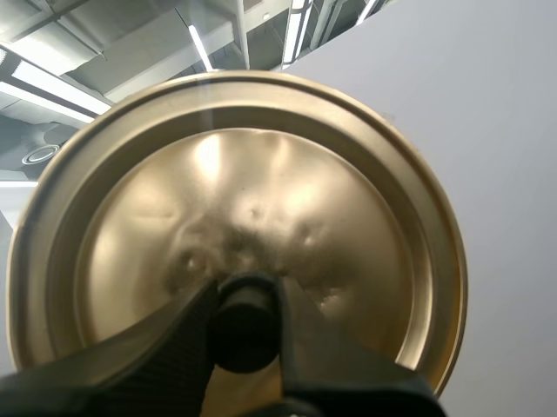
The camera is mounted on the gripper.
Q1. As seen in the photo, which lies farther from the camera: pixel column 486, row 168 or pixel column 326, row 19?
A1. Pixel column 326, row 19 is more distant.

Q2. Looking at this photo, what's the depth of pixel column 483, row 329?
A2. 40 centimeters from the camera.

Q3. I want to know how far pixel column 267, row 33 is from pixel column 483, row 329.
A3. Estimated: 323 centimeters.

Q4. Quick one: depth of pixel column 79, row 58?
A4. The camera is 237 centimeters from pixel column 79, row 58.

Q5. What's the depth of pixel column 267, row 33 in this frame?
A5. 311 centimeters or so.

Q6. From where this photo was taken, how far away is pixel column 478, row 53?
A6. Estimated at 40 centimeters.

Q7. Estimate depth: pixel column 142, row 68.
A7. It's 276 centimeters away.

